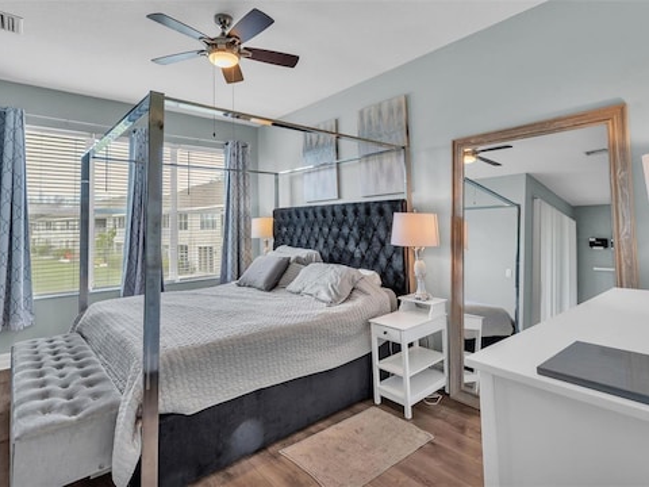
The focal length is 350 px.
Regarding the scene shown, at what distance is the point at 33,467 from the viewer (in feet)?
4.77

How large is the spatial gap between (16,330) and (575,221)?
15.4 feet

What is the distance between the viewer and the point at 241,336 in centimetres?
203

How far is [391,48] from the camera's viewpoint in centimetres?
287

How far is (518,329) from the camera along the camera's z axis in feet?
7.85

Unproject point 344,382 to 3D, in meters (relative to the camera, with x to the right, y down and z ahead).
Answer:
(0.14, 1.00, 2.54)

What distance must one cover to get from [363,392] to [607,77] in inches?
101

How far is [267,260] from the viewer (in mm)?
3574

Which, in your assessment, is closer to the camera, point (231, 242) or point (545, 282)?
point (545, 282)

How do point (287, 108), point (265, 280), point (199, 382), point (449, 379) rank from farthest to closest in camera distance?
1. point (287, 108)
2. point (265, 280)
3. point (449, 379)
4. point (199, 382)

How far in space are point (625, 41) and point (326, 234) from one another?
256 centimetres

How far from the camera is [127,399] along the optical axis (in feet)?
5.33

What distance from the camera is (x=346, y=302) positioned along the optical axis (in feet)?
9.04

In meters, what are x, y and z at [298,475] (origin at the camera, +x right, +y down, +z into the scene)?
(-0.14, 1.23, 1.87)

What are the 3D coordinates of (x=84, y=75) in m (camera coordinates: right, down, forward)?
(-2.22, -1.55, 3.22)

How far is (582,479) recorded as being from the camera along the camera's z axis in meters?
0.81

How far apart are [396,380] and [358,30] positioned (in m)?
2.62

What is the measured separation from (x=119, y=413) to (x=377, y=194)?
261cm

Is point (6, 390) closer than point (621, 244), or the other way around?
point (621, 244)

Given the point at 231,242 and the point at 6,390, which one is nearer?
the point at 6,390

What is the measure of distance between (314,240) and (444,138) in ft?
5.36

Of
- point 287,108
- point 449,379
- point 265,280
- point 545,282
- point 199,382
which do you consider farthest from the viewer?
point 287,108

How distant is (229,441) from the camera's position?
6.35 feet
